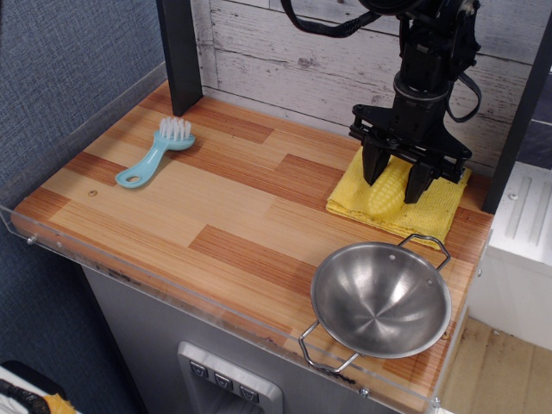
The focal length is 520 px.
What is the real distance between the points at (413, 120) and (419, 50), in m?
0.057
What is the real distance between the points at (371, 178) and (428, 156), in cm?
6.0
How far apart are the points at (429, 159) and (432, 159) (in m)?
0.002
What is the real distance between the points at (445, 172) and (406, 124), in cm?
5.1
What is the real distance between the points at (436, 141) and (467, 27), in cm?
9.7
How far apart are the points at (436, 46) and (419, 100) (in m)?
0.038
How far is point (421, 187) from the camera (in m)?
0.429
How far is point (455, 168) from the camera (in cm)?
41.0
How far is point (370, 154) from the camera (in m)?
0.442
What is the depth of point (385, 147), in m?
0.440
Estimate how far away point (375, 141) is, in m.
0.432
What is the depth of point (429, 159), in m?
0.416
